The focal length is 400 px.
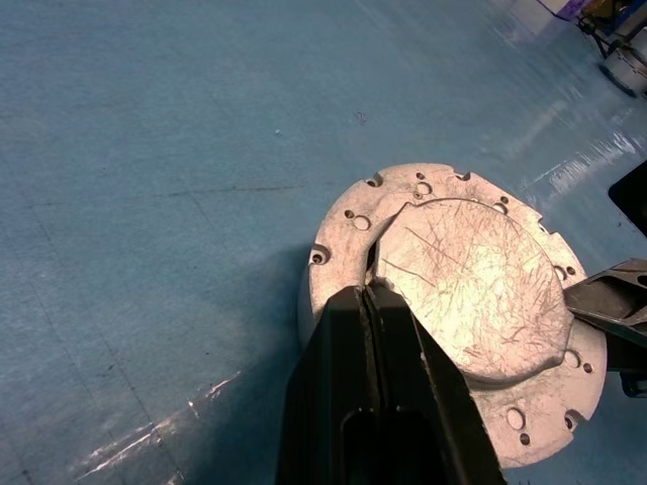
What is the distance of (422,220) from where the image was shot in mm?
122

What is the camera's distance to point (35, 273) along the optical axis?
0.375 feet

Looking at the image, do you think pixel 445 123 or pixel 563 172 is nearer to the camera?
pixel 445 123

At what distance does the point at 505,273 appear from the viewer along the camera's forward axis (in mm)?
120

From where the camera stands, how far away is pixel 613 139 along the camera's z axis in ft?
1.67

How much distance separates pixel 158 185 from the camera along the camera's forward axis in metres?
0.15

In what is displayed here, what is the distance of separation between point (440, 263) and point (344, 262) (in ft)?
0.09

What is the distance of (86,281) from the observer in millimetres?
120

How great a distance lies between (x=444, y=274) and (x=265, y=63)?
174 mm

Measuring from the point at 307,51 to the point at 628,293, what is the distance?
0.22 m

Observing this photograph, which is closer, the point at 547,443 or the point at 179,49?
the point at 547,443

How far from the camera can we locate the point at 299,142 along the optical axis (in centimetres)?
20.4

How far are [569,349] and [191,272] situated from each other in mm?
123

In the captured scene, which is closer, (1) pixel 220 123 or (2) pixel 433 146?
(1) pixel 220 123

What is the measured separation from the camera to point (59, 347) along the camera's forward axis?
108mm

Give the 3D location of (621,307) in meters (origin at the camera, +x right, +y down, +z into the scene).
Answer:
(0.101, 0.021, 0.134)

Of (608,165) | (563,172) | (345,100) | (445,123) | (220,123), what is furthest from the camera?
(608,165)

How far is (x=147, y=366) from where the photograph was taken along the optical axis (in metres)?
0.12

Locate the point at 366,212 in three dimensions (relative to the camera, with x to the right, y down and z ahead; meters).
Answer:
(0.013, -0.010, 0.126)

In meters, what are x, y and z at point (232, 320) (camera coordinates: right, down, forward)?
(-0.031, 0.026, 0.136)

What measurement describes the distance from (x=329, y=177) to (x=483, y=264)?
0.10m

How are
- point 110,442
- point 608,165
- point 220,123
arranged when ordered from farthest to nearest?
point 608,165 → point 220,123 → point 110,442

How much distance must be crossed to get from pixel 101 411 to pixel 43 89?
0.12 meters
